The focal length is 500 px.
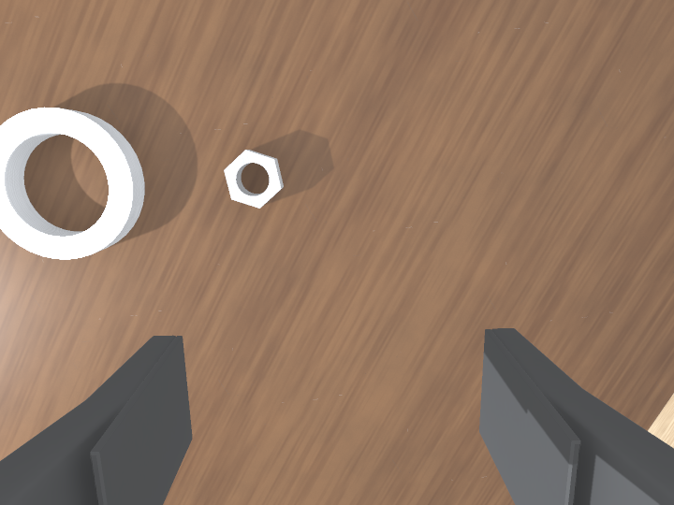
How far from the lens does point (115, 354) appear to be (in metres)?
0.421

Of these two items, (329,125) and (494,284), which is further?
(494,284)

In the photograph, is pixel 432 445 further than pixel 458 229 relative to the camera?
Yes

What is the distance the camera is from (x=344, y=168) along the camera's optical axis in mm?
392

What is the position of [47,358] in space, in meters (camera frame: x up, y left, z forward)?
(-0.089, 0.244, 0.421)

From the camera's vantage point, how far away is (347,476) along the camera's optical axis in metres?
0.446

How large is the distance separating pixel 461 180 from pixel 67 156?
308 mm

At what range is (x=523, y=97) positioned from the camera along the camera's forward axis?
15.07 inches

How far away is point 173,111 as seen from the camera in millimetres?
382

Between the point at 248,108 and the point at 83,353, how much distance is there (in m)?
0.246

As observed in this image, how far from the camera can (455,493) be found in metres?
0.451

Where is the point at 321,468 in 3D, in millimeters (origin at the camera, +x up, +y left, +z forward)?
(-193, 14, 445)

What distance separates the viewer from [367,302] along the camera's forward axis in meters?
0.414

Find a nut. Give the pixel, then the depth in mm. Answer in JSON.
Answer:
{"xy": [238, 185], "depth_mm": 376}

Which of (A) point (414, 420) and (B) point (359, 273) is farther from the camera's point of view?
(A) point (414, 420)

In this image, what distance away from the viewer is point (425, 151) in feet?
1.280

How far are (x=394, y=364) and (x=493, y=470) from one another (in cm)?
13.7

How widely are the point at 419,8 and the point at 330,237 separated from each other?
18.3 centimetres
